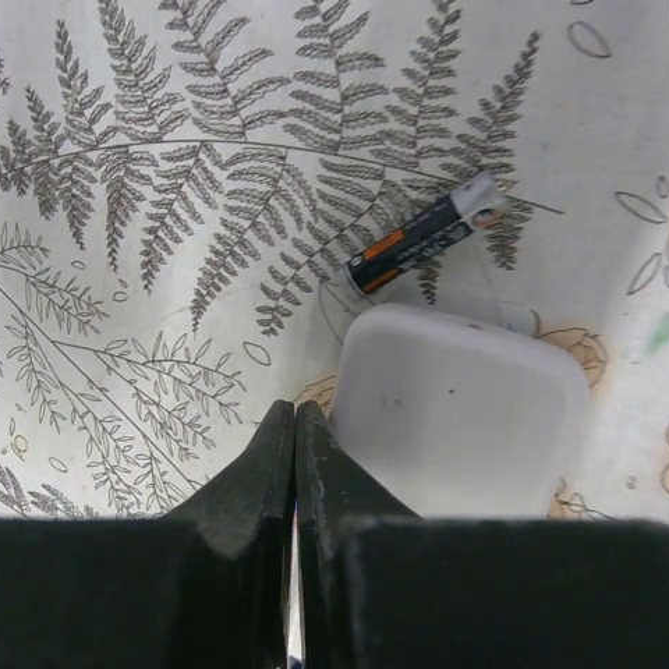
From this vantage point, how far off is the battery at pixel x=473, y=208? No need to be exact. 13 centimeters
is the battery left of the jaws nope
